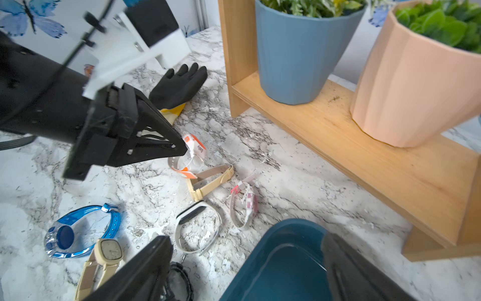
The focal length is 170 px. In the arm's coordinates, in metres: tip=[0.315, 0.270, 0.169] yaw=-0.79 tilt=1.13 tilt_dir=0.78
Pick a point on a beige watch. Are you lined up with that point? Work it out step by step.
Beige watch: at (226, 169)
Where the gripper would land, going straight down: (242, 265)
Offset right in the image ≈ -0.029 m
Offset up in the image ≈ 0.138 m
Image right, in the arm's axes = (cos(yaw), sin(yaw)) = (cos(-0.79), sin(-0.79)) = (0.704, -0.710)
Image up, in the arm's axes = (-sin(yaw), cos(yaw)) = (0.710, 0.704)
Move = offset right × image right + offset up × image up = -0.029 × (0.704, -0.710) + 0.138 × (0.710, 0.704) = (0.078, 0.118) m
New position = tip + move = (0.315, 0.270) + (0.078, 0.118) = (0.393, 0.388) m
Distance to move = √(0.078² + 0.118²) = 0.141 m
Lined up (within 0.02 m)? 0.141 ≥ 0.02, so no
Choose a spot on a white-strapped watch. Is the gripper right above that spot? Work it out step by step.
White-strapped watch: at (193, 211)
Where the gripper would land, going straight down: (242, 265)
Offset right in the image ≈ -0.072 m
Offset up in the image ≈ 0.066 m
Image right, in the arm's axes = (cos(yaw), sin(yaw)) = (cos(-0.79), sin(-0.79)) = (0.704, -0.710)
Image up, in the arm's axes = (-sin(yaw), cos(yaw)) = (0.710, 0.704)
Move = offset right × image right + offset up × image up = -0.072 × (0.704, -0.710) + 0.066 × (0.710, 0.704) = (-0.004, 0.098) m
New position = tip + move = (0.315, 0.270) + (-0.004, 0.098) = (0.311, 0.368) m
Distance to move = √((-0.004)² + 0.098²) = 0.098 m
Lined up (within 0.02 m)? 0.098 ≥ 0.02, so no
